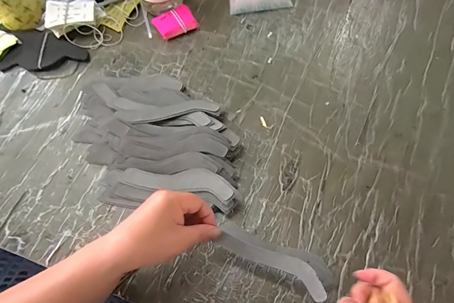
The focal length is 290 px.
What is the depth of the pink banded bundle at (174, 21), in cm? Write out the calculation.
Edges: (157, 31), (192, 13)
Physical size ≈ 7.2 cm
Apparent size = sqrt((192 - 157)^2 + (31 - 13)^2) = 39 px
Depth = focal length * physical size / apparent size = 290 * 7.2 / 39 = 53.5 cm
